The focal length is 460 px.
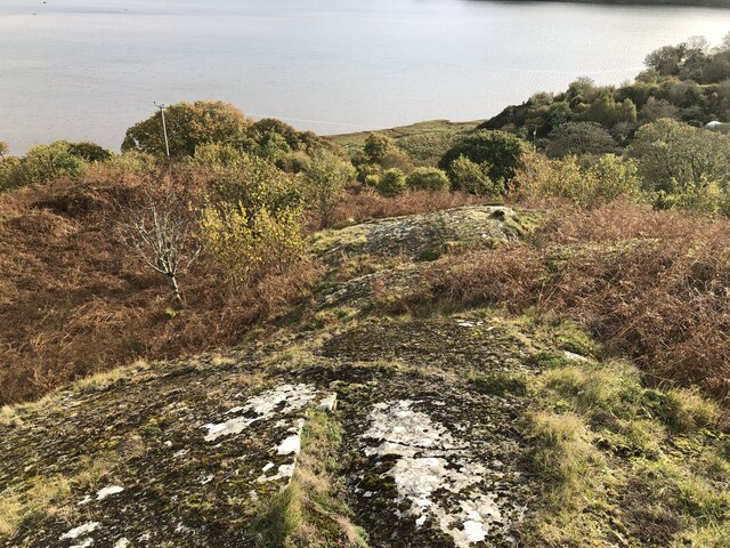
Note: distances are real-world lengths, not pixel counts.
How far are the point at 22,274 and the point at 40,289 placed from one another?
1700mm

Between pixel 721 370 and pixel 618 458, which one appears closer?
pixel 618 458

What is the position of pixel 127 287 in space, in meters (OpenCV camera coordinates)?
(-9.90, 0.55, 19.16)

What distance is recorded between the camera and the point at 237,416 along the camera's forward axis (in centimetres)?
610

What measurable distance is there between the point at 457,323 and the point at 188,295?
12639 mm

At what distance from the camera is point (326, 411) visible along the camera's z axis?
5.92 metres

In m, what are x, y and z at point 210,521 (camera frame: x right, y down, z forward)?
(-1.44, 2.30, 4.28)

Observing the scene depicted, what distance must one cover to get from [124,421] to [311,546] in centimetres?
410

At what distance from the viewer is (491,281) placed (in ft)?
33.3

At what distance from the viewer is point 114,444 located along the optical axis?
5953 mm

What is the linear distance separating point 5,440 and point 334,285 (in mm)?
8993

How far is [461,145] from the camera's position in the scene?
51625 mm

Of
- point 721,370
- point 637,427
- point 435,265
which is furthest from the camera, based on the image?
point 435,265

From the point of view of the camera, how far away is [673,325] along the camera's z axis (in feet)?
24.9

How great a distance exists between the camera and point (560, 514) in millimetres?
4094

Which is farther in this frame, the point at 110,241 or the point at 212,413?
the point at 110,241

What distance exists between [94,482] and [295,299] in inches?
386

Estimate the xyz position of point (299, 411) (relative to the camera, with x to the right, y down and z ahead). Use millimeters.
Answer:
(-840, 1760, 5891)

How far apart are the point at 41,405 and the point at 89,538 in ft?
18.5

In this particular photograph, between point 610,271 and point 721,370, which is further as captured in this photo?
point 610,271

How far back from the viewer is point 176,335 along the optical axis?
14852 millimetres

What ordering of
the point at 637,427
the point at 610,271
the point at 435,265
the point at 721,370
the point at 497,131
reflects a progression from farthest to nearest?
the point at 497,131
the point at 435,265
the point at 610,271
the point at 721,370
the point at 637,427

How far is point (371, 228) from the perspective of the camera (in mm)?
19812
